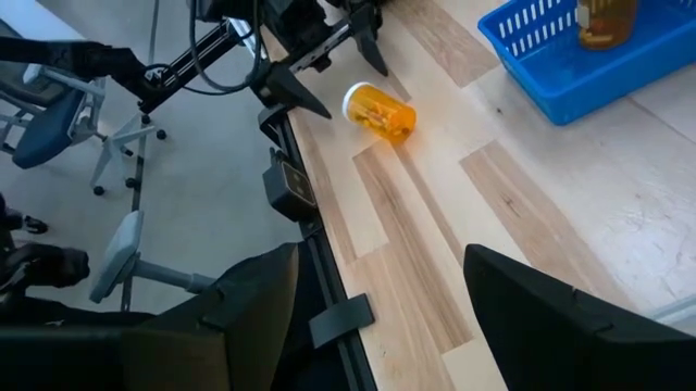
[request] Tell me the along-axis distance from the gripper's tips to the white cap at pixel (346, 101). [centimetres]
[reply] About 28.2 centimetres.
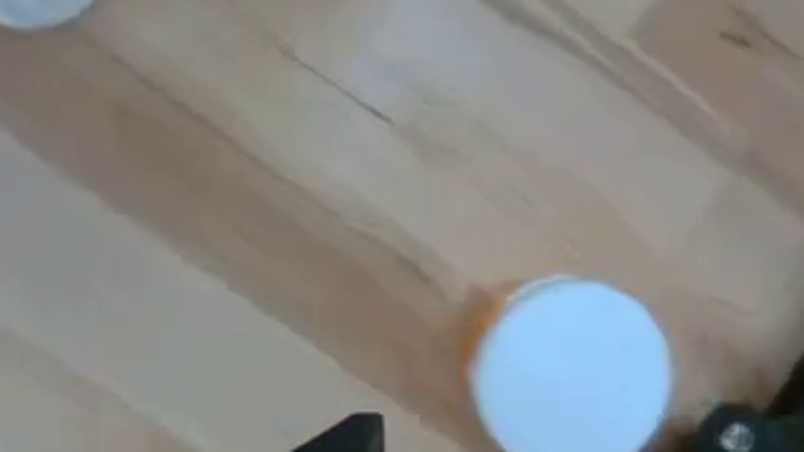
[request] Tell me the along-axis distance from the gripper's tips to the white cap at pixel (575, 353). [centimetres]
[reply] About 7.5 centimetres.
